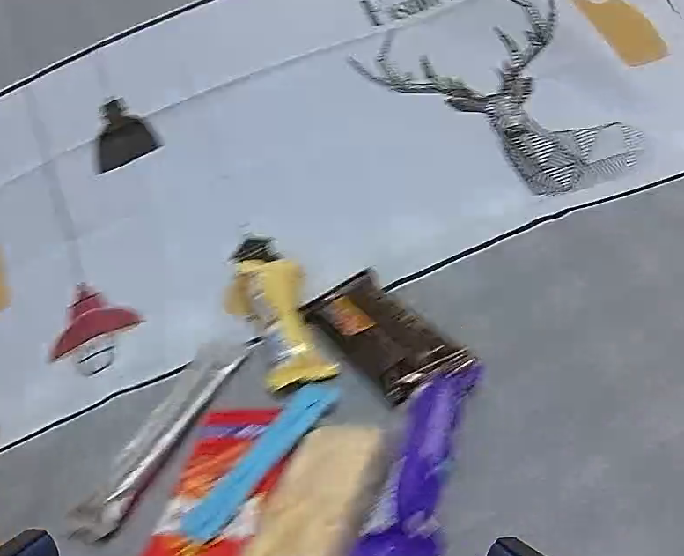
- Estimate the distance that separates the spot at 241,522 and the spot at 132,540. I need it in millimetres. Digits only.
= 67
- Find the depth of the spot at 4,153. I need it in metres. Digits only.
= 0.518
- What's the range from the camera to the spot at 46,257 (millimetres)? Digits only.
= 493
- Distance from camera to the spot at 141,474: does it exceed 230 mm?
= Yes
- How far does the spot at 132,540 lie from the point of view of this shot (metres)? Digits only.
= 0.305
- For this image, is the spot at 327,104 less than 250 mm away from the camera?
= No
